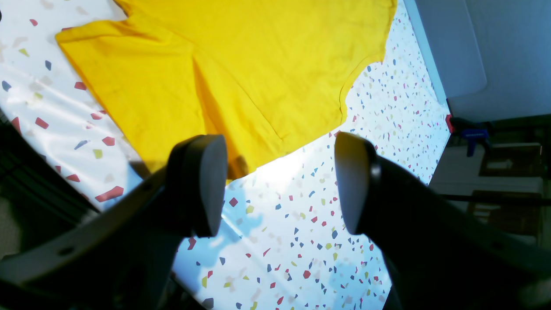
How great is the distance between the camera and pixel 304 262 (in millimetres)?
365

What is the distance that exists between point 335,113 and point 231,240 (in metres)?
0.264

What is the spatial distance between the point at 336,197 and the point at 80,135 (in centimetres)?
35.4

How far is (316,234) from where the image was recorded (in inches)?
15.06

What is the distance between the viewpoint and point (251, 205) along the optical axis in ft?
1.035

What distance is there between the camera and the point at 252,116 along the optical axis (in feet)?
1.033

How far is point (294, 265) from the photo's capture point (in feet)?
1.164

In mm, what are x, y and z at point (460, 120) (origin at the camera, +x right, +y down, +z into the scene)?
(532, -100, 679)

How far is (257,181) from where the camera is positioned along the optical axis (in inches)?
12.67

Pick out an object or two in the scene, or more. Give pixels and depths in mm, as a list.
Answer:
- T-shirt [242, 64]: 310 mm

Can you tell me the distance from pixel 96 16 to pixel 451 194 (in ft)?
5.715

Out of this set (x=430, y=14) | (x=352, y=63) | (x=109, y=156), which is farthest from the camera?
(x=430, y=14)

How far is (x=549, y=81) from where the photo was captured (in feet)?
1.798

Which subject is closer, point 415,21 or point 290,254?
point 290,254

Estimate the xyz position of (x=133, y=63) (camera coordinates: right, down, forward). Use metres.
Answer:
(-0.139, -0.090, 0.236)

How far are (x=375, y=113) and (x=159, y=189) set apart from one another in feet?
1.596

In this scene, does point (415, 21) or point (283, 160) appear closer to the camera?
point (283, 160)

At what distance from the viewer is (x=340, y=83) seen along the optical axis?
1.384ft
